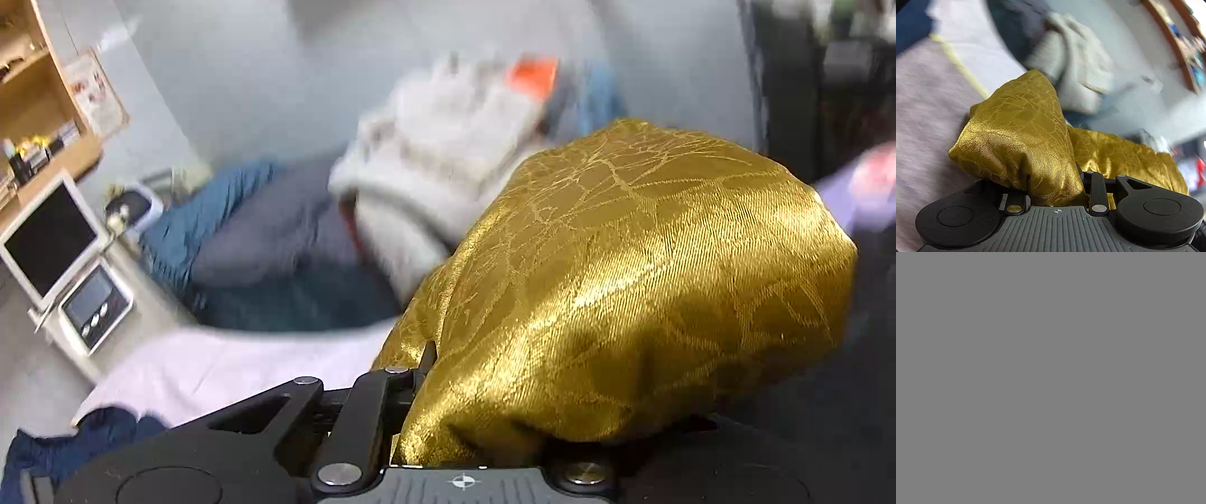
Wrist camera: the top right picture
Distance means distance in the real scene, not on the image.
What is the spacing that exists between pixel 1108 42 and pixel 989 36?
3.551 ft

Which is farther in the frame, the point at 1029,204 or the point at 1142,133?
the point at 1142,133

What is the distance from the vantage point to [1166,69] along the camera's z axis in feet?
2.911

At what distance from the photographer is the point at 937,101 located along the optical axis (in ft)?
0.608

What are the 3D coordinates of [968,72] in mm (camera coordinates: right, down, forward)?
(-187, -125, 247)

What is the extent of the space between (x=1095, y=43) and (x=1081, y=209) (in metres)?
0.828

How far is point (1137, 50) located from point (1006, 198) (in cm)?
134.6

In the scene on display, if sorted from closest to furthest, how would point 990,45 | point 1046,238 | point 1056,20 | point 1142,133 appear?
point 1046,238 < point 990,45 < point 1056,20 < point 1142,133

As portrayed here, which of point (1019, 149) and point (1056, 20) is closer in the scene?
point (1019, 149)

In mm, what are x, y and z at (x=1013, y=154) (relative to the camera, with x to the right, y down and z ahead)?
(-21, 11, 69)

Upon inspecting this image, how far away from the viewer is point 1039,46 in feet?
1.922

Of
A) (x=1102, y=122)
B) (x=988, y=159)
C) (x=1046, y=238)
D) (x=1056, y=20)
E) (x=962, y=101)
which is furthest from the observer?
(x=1102, y=122)

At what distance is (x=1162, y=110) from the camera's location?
1.047 m

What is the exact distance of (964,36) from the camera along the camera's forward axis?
0.249 metres

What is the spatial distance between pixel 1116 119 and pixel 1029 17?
3.680 ft

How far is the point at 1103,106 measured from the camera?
79.0cm

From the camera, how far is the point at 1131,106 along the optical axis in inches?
46.24

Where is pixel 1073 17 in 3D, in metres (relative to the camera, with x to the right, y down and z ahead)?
(0.162, -1.079, 1.046)

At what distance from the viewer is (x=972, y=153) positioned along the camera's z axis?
0.065 m

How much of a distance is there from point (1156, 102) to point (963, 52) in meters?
1.370

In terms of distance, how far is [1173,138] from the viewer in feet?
3.549

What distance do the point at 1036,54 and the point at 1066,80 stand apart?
18.5cm

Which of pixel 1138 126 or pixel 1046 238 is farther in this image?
pixel 1138 126
